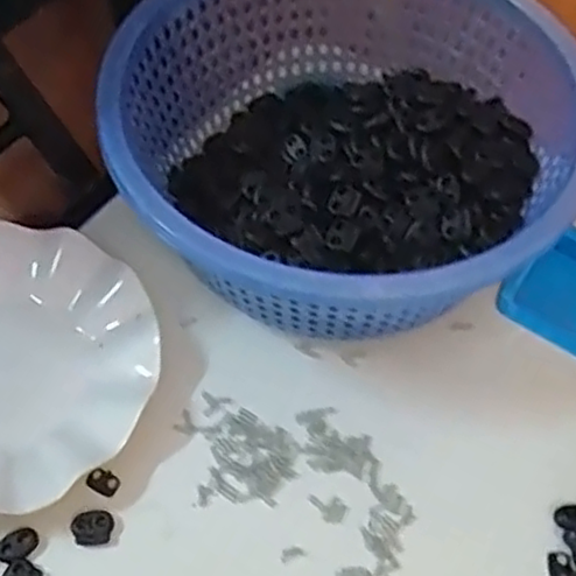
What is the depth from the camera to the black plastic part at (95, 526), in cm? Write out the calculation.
Opposite edges: (70, 528), (114, 528)
Real size across the view ≈ 2.3 cm
Size in the image = 114 - 70 = 44 px
Focal length ≈ 780 px
Depth = focal length * real size / size in the image = 780 * 2.3 / 44 = 40.8 cm
